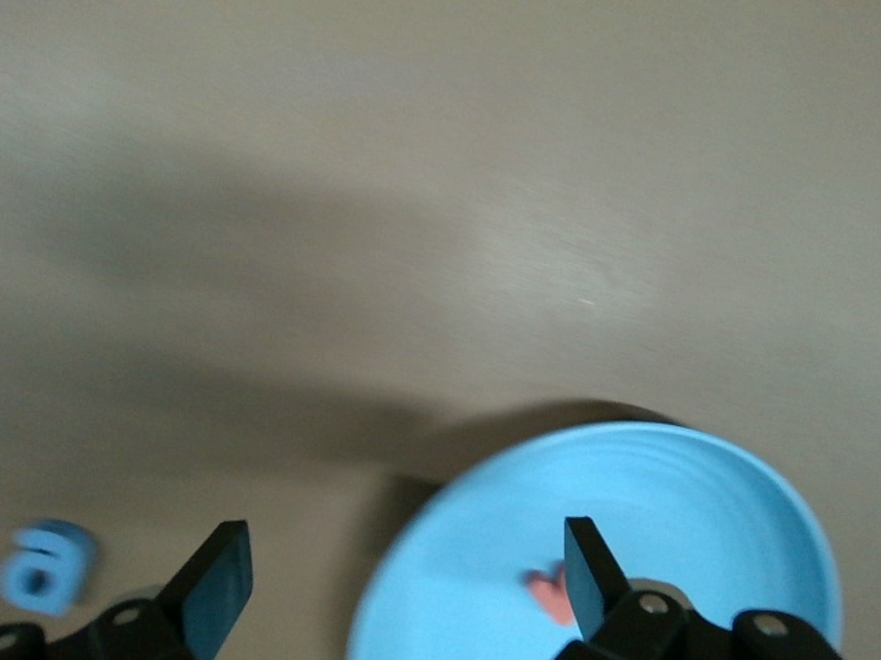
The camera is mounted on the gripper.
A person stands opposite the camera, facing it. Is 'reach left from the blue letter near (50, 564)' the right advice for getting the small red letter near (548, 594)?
Yes
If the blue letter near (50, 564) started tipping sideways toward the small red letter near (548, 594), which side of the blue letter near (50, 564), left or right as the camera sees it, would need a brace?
Right
